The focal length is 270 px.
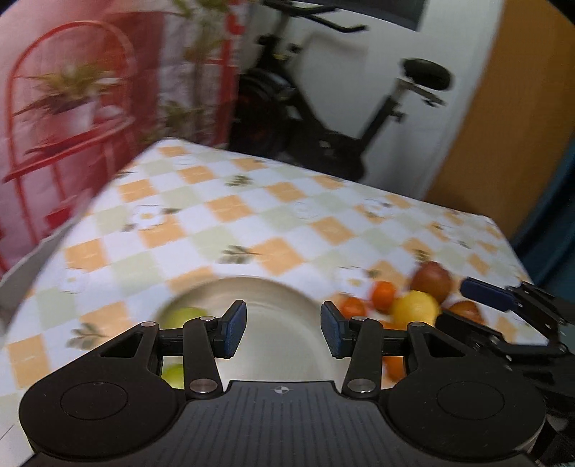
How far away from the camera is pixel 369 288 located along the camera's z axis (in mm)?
329

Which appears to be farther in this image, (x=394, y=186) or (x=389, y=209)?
(x=394, y=186)

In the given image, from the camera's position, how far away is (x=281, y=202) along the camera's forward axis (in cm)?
42.5

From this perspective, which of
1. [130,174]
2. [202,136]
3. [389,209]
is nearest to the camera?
[130,174]

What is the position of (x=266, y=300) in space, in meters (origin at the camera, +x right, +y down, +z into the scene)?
(-0.015, 0.059, 0.272)

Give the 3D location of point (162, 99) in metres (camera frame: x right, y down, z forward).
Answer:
(-0.401, -0.482, 0.747)

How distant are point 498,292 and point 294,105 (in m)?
1.080

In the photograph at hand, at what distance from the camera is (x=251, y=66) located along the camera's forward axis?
102.6cm

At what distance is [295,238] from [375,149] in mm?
1072

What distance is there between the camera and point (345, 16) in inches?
35.58

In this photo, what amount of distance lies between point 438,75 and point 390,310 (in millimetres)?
796

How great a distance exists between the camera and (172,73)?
28.02 inches

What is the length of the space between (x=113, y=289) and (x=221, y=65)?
96.2 centimetres

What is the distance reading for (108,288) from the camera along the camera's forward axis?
0.250m

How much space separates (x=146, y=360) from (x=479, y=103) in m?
0.759

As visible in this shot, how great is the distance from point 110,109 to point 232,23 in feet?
1.864

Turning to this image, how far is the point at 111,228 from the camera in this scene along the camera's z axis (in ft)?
1.015

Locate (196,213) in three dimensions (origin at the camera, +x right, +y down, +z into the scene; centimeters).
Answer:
(-12.0, -4.1, 36.4)

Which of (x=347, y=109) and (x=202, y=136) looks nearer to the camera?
(x=202, y=136)

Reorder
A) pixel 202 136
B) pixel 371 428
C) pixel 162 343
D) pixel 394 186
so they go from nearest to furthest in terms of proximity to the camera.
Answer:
1. pixel 371 428
2. pixel 162 343
3. pixel 202 136
4. pixel 394 186

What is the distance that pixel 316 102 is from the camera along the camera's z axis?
4.069 ft

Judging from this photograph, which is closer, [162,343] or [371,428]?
[371,428]

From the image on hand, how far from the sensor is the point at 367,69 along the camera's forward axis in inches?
40.11
